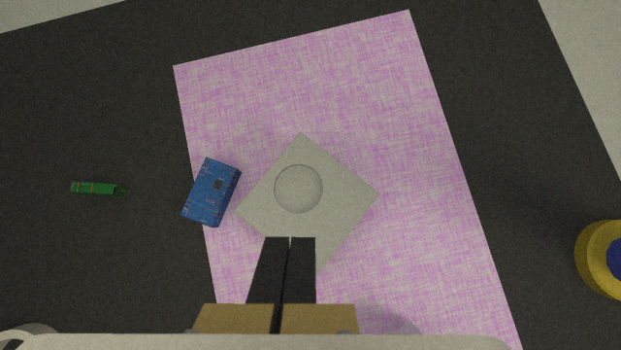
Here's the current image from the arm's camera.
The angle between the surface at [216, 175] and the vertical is 90 deg.
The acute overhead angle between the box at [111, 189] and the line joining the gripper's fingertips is 3 deg.
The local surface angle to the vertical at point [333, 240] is 90 deg.
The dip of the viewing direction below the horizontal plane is 80 deg.
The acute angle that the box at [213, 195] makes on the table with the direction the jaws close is 69 deg.
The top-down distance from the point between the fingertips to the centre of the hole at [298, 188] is 5.0 centimeters.
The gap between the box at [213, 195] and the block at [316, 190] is 3.0 centimeters.
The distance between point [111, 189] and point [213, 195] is 12.2 centimeters.
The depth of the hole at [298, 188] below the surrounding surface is 0.6 centimeters.
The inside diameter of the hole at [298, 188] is 4.9 centimeters.
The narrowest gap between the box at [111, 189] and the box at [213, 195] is 8.4 centimeters.
